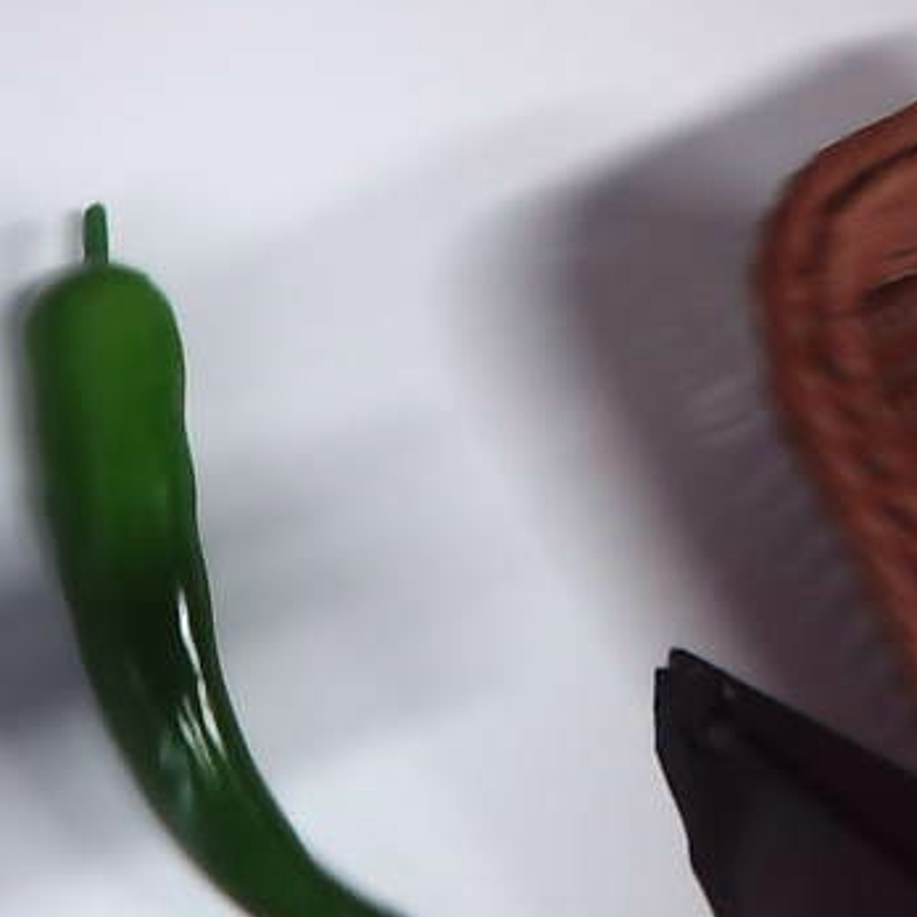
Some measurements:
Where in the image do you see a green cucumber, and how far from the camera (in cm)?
164,615, 23.5 cm
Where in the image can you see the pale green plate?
I can't spot any pale green plate.
